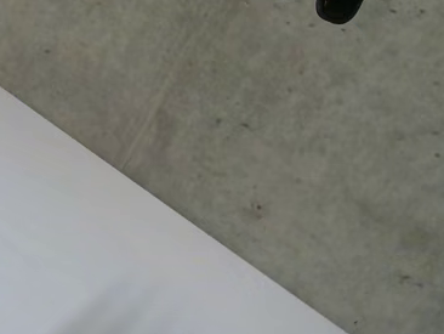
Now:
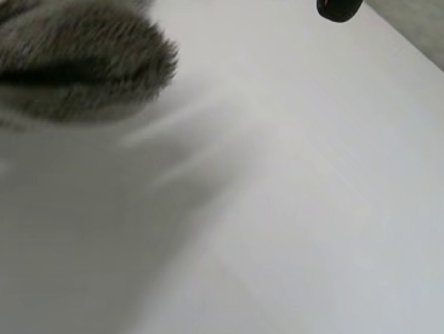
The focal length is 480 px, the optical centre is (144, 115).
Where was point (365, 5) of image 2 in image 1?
[228, 253]
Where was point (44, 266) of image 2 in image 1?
out of view
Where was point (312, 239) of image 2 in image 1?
out of view
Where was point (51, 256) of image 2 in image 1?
out of view
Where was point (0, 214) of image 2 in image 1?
out of view
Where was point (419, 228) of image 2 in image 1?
out of view
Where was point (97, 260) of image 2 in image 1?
out of view
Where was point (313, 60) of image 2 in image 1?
out of view
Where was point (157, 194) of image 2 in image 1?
out of view
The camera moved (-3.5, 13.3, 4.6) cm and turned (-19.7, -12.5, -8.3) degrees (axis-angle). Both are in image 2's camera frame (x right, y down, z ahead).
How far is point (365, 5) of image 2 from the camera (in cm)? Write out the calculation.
Match in image 1: (228, 253)
Lens distortion: small
Corrected for the turn = (228, 253) rotated by (19.7, 12.5, 8.3) degrees = (327, 106)
Shift in y = 106 − 5 = 101 px
Pixels from centre = 106 − 115 = -9 px
Depth = (focal length × move down − pixels from centre × move ahead) / shift = (480 × 13.3 − (-9) × 4.6) / 101 = (6384 − (-41.4)) / 101 = 6425.4 / 101 = 63.6 cm
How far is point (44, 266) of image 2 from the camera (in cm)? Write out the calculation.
Match in image 1: out of view, so can't triangulate
Estimated depth ≈ 16.7 cm
